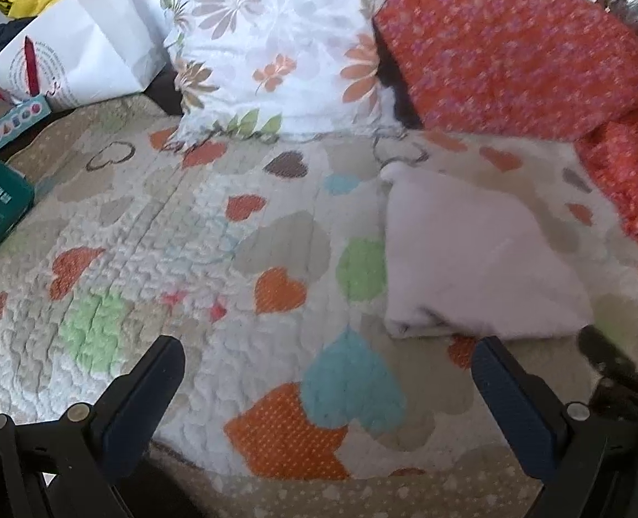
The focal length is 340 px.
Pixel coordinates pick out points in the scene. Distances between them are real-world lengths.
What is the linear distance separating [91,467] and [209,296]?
0.981ft

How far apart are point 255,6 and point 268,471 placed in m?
0.70

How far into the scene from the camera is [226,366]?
0.914ft

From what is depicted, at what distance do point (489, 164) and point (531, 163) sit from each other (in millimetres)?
109

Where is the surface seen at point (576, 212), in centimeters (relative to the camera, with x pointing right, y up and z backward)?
(43.8, 7.2, -45.1)

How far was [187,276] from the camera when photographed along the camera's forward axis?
0.36 meters

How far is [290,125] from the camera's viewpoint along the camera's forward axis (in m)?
0.58

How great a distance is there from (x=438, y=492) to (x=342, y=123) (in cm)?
58.2

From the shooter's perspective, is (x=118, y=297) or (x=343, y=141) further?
(x=343, y=141)

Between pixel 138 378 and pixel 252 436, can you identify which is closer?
pixel 138 378

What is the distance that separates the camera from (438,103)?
64.1cm

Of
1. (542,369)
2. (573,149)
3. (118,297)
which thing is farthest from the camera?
(573,149)

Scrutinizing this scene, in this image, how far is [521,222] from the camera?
35.6 centimetres

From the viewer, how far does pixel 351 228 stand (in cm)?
41.7

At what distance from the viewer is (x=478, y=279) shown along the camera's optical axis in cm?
29.6

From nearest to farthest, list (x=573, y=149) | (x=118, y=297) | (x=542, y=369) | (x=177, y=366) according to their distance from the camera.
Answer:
(x=177, y=366)
(x=542, y=369)
(x=118, y=297)
(x=573, y=149)

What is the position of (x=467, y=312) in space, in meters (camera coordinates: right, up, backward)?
(0.129, -0.048, -0.273)

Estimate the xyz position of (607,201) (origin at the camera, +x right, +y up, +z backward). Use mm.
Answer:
(560, 102, -475)

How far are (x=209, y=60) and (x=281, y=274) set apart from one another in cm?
48.5

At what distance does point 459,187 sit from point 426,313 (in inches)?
8.78

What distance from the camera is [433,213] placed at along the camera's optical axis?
1.177 feet

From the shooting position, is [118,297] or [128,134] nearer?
[118,297]

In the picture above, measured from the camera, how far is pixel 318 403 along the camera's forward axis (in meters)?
0.26
